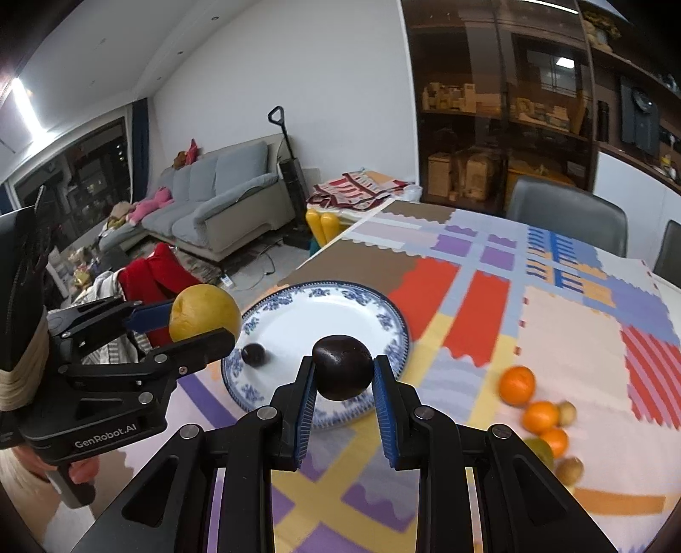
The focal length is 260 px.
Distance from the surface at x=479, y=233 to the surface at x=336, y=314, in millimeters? approx 350 millimeters
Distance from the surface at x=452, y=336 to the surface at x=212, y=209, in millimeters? approx 1683 millimeters
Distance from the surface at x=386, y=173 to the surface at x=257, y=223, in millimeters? approx 1041 millimeters
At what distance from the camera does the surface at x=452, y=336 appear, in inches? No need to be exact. It's 11 inches away.
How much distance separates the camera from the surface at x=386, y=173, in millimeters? It's 1598 millimeters away.
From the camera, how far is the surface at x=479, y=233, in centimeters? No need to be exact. 48 centimeters.
